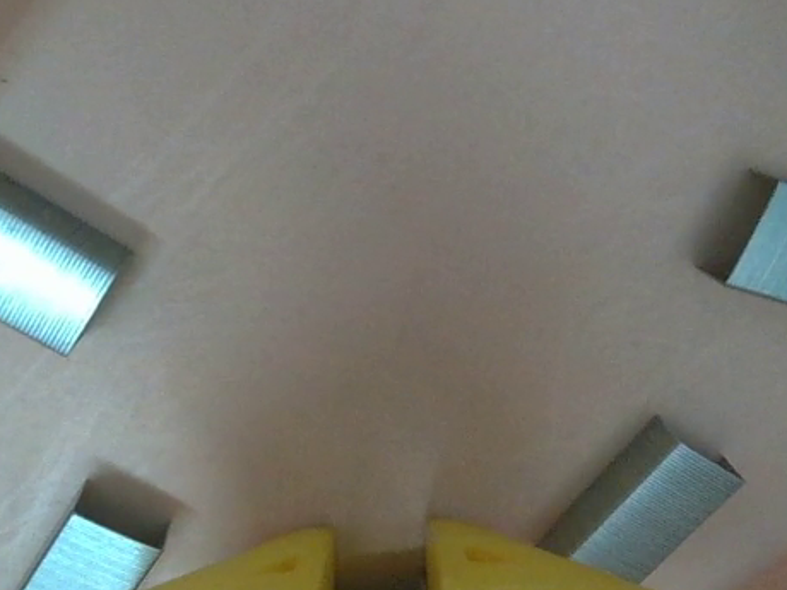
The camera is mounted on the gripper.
<question>To line the hand up with the salmon-pink tray located at (389, 147), how far left or right, and how far up or down?</question>
<answer>right 0.1 centimetres; up 5.6 centimetres</answer>
